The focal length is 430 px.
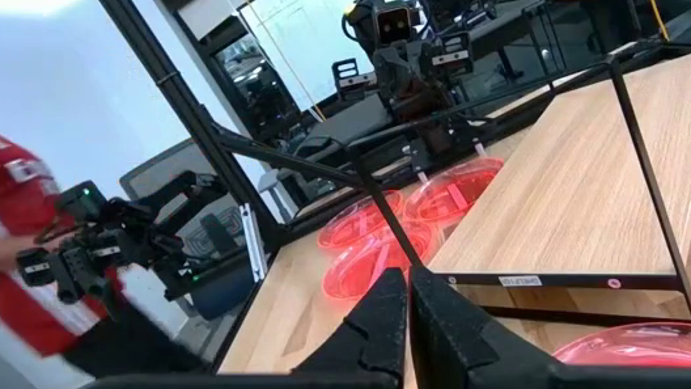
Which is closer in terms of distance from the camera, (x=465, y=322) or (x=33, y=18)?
(x=465, y=322)

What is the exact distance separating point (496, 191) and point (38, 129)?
8.884 ft

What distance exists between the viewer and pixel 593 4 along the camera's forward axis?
2.190 m

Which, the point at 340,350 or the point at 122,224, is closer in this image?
the point at 340,350

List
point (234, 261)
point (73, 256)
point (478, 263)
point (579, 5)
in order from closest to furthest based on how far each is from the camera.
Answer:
1. point (478, 263)
2. point (73, 256)
3. point (234, 261)
4. point (579, 5)

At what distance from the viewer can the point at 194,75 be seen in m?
3.263

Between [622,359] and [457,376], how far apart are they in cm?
26.3

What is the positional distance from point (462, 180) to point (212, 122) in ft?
1.477

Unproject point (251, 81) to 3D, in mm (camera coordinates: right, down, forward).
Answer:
(-714, -861, 3342)

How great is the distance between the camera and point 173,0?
10.232ft

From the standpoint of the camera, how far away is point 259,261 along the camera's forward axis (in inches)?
29.90

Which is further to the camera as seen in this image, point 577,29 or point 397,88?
point 577,29

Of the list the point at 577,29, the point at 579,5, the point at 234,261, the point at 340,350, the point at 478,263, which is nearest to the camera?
the point at 340,350

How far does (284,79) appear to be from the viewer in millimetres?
3251

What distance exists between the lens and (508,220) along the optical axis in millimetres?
386

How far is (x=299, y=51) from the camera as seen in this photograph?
3.145 m

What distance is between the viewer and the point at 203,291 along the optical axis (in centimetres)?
88.6

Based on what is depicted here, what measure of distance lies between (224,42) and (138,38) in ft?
9.082

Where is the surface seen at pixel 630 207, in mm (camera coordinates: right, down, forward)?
(216, 10, 310)

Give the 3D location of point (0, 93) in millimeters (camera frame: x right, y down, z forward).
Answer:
(-1811, -527, 2328)

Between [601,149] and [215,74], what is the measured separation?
131.03 inches

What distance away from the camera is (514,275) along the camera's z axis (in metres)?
0.316

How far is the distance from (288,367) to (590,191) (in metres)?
0.345
